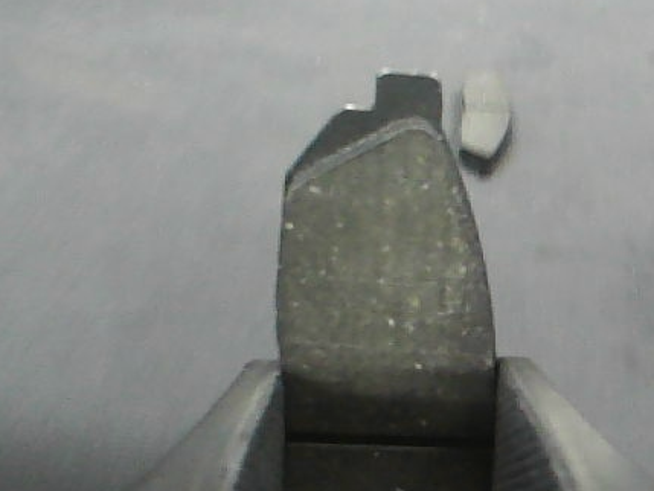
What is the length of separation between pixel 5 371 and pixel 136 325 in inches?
2.74

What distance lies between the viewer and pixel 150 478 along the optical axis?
85 millimetres

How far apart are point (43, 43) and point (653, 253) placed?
20.14 inches

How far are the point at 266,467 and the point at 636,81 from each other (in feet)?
1.79

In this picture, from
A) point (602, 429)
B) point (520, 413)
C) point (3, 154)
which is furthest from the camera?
point (3, 154)

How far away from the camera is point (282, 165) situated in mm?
517

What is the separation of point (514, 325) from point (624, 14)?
0.37m

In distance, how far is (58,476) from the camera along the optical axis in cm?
39.6

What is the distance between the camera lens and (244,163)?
0.52 meters

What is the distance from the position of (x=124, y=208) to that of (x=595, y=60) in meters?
0.38

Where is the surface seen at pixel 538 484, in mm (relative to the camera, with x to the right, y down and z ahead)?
(26, 30, 93)

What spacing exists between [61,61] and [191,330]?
314mm

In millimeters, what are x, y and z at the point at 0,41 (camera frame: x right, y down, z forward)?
(-272, -171, 655)

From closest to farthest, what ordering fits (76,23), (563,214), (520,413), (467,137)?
(520,413) < (563,214) < (467,137) < (76,23)

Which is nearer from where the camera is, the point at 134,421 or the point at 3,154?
the point at 134,421

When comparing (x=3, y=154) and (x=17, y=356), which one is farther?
(x=3, y=154)

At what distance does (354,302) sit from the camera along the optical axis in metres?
0.12

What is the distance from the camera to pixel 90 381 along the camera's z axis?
0.41m

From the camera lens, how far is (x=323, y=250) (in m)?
0.12

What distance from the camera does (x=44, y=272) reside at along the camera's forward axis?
0.47m

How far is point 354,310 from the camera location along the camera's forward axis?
11.7 cm

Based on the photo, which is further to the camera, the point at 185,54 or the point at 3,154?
the point at 185,54

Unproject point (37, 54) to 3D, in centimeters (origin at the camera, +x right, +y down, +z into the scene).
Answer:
(-23.6, -15.7, 63.8)
